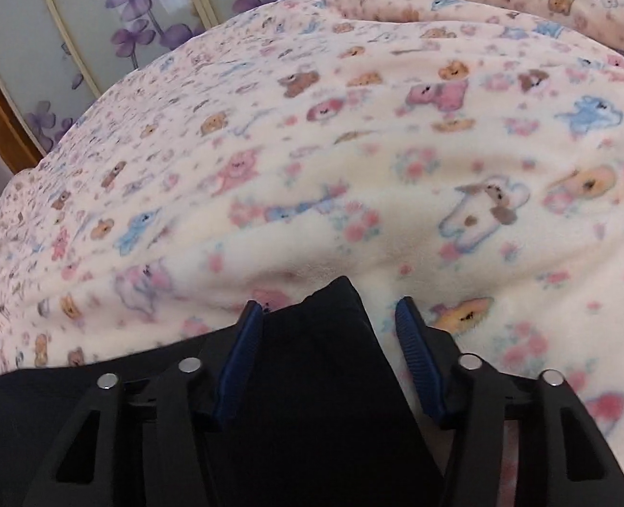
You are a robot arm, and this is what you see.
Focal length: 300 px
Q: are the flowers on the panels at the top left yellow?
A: No, those flowers are purple.
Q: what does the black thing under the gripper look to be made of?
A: It looks like some kind of fabric.
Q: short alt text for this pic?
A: Gripper over black cloth and a cream animal-print blanket
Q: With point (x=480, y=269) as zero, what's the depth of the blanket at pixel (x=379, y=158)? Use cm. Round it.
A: 5 cm
